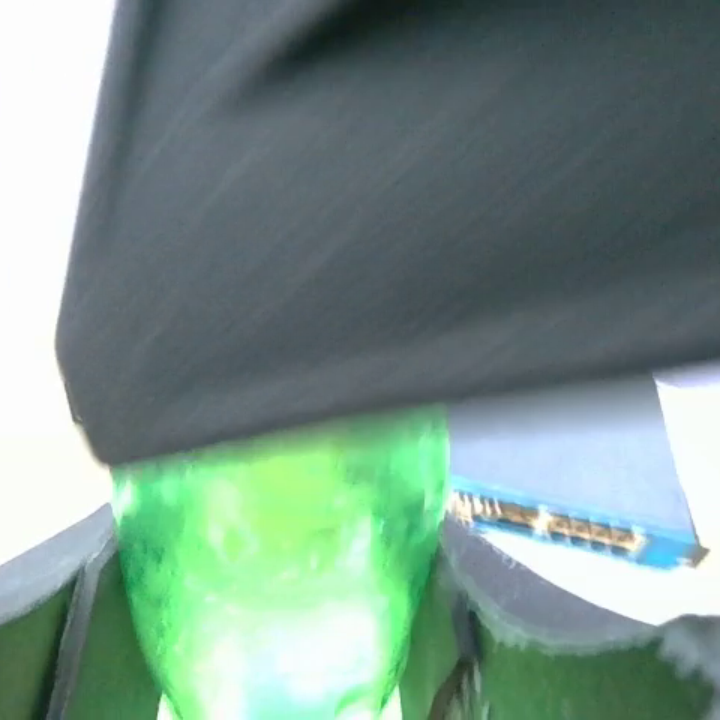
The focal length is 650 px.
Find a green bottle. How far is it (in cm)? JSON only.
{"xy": [276, 525], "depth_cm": 8.2}
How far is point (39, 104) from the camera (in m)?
0.553
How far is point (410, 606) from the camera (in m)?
0.097
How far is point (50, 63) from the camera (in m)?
0.545
